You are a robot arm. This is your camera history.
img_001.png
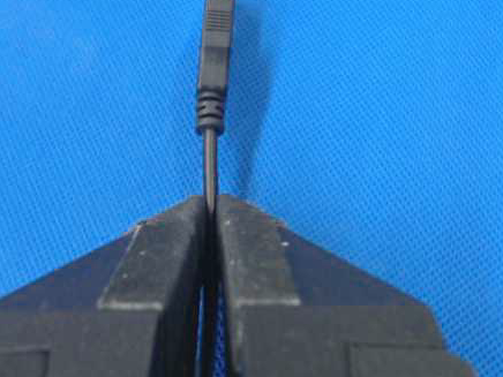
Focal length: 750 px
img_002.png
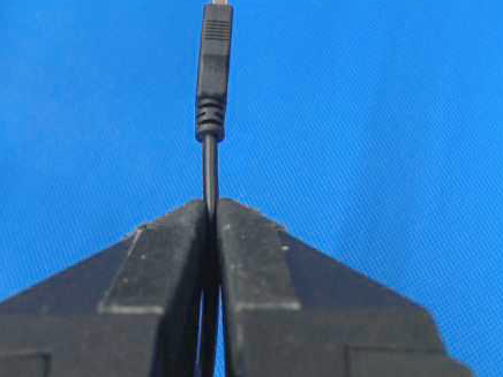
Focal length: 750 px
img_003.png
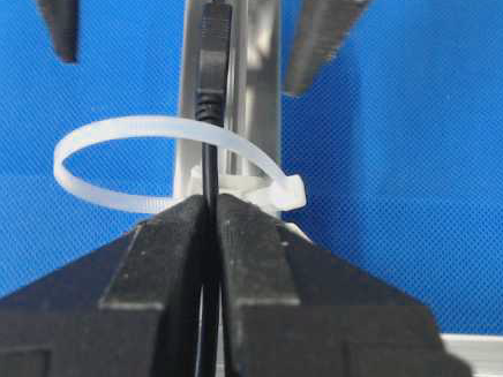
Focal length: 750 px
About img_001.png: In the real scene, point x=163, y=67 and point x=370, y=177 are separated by 5.9 cm, point to point.
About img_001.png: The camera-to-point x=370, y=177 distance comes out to 17.8 cm.
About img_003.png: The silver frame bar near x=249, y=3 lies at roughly 23.3 cm from the camera.
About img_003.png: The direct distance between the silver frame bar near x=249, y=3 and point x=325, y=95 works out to 4.0 cm.
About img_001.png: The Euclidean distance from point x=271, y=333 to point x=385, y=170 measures 10.8 cm.
